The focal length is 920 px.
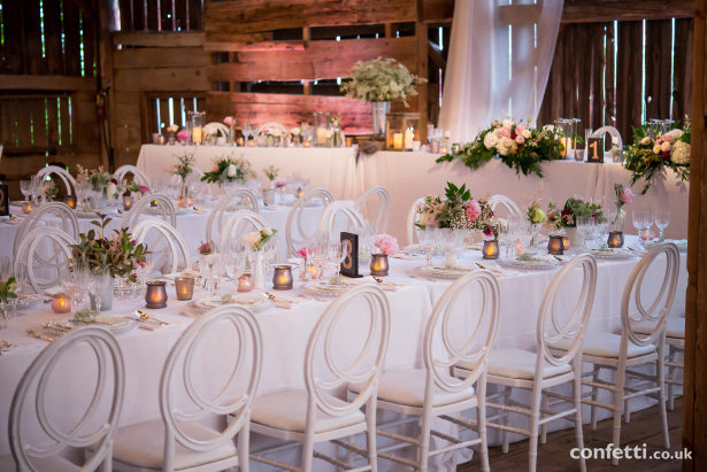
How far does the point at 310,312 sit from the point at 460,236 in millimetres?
1119

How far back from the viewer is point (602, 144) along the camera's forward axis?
6.82 metres

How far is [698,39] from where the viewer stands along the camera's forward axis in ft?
9.45

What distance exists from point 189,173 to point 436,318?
3992mm

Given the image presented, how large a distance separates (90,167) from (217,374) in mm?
11142

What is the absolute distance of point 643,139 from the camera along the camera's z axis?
624 cm

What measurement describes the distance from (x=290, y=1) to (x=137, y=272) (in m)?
7.38

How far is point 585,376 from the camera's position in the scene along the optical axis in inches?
185

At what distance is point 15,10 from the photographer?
12.9 m

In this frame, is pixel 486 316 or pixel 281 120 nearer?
pixel 486 316

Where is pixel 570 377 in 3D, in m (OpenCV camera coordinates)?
(0.97, 0.63, 4.14)

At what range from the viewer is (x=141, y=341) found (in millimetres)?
3299

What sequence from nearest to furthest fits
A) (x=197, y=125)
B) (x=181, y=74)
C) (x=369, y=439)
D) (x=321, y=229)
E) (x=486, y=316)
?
(x=369, y=439)
(x=486, y=316)
(x=321, y=229)
(x=197, y=125)
(x=181, y=74)

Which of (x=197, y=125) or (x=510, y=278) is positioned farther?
(x=197, y=125)

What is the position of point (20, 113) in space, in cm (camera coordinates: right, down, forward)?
(-478, -176, 1323)

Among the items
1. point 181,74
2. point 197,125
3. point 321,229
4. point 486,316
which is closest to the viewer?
point 486,316

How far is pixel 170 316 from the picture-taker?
3.58m

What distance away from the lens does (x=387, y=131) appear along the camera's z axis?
8.55m

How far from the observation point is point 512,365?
4027 mm

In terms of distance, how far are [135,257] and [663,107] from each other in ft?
21.3

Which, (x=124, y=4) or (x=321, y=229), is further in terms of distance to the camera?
(x=124, y=4)

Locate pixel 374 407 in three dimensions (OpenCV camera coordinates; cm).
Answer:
(8, 65, 350)

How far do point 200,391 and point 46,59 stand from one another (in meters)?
11.0
